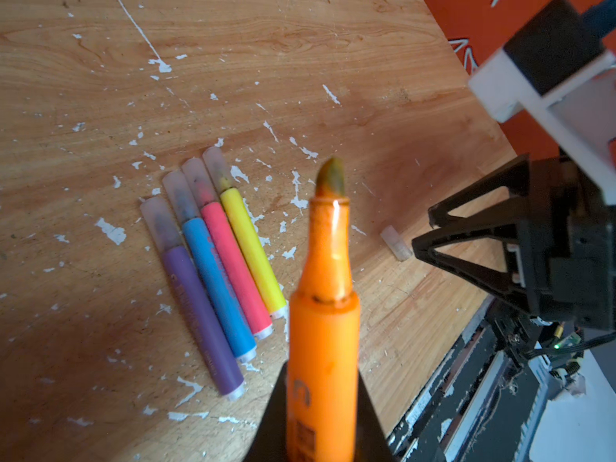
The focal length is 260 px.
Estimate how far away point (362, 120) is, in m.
0.32
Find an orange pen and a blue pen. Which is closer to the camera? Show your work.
Orange pen: at (324, 305), depth ≈ 4.9 cm
Blue pen: at (235, 326), depth ≈ 17.8 cm
Depths: 4.9 < 17.8
Answer: orange pen
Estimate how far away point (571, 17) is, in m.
0.11
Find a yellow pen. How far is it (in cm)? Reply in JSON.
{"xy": [232, 202], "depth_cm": 20.4}
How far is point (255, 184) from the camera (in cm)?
23.2
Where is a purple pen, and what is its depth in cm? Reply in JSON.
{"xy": [198, 312], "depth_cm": 17.1}
